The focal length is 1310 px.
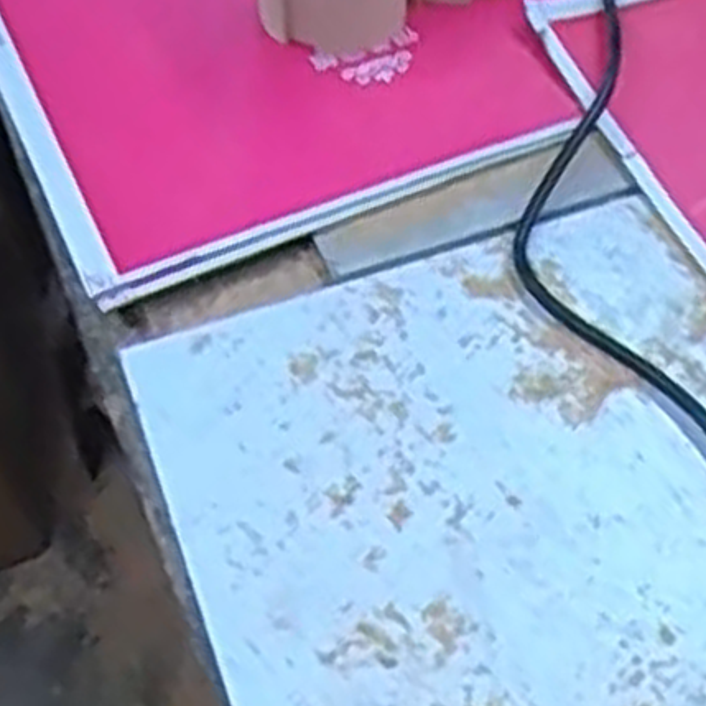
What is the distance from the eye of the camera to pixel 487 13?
68.9cm

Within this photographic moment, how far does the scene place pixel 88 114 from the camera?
2.131ft

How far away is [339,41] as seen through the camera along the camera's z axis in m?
0.669

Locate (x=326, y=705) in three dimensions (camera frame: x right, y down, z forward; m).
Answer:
(-0.009, 0.122, 0.465)

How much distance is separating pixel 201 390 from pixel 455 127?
19.0 centimetres

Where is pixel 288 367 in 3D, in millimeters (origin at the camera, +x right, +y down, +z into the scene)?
(-27, 6, 558)

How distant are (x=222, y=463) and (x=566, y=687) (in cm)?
16.1

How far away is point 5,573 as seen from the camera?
1.337 meters

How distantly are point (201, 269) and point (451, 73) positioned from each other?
17.6 centimetres

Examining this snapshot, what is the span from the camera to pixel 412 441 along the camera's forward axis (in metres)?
0.532

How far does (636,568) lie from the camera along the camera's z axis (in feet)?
1.610

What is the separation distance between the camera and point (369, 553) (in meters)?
0.501

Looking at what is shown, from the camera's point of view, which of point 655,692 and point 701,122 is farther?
point 701,122

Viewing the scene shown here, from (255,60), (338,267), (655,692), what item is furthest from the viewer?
(255,60)

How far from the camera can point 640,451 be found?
0.521 metres

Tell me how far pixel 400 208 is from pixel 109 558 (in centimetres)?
81.2

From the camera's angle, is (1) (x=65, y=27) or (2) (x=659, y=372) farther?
(1) (x=65, y=27)

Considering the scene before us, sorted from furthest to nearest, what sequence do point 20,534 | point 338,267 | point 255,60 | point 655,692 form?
1. point 20,534
2. point 255,60
3. point 338,267
4. point 655,692

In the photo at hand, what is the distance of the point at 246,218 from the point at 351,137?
75 mm

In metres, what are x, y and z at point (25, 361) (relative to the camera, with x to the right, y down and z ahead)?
(-0.319, 0.007, 1.293)

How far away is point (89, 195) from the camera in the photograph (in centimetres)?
61.6

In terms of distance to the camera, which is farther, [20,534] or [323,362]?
[20,534]

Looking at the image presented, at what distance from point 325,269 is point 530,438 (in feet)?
0.422
